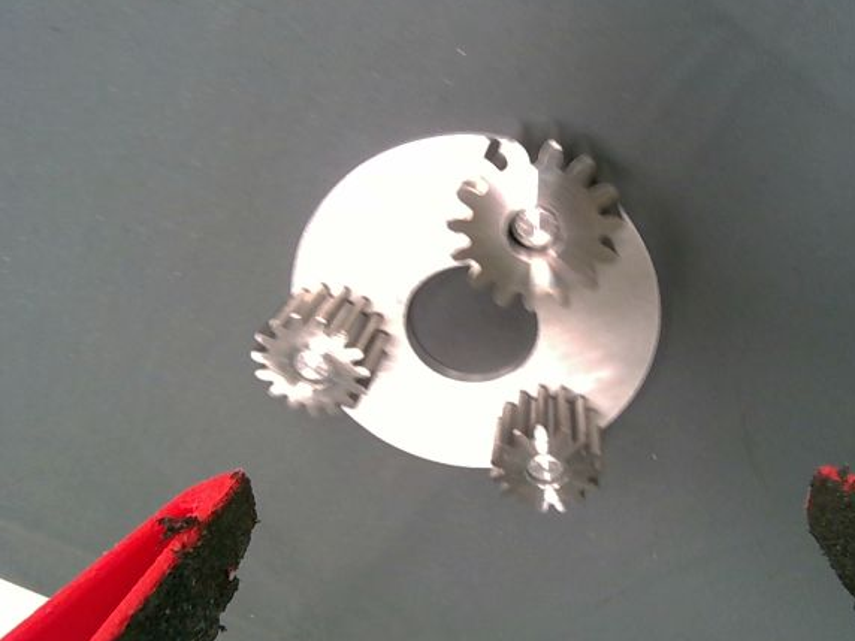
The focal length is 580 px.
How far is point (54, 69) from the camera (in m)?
0.185
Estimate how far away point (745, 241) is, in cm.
19.2
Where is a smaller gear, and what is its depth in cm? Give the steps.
Pixel: (320, 350)
Endpoints: (288, 404), (349, 291)
Span in the image = √((349 - 288)² + (404 - 291)²) = 128 px
Actual span ≈ 4.5 cm
Depth = focal length · actual span / span in the image = 580 · 4.5 / 128 = 20.4 cm
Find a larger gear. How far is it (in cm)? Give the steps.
Pixel: (540, 251)
Endpoints: (470, 265), (616, 192)
Span in the image = √((616 - 470)² + (265 - 192)²) = 163 px
Actual span ≈ 4.5 cm
Depth = focal length · actual span / span in the image = 580 · 4.5 / 163 = 16.0 cm
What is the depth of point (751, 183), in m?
0.183
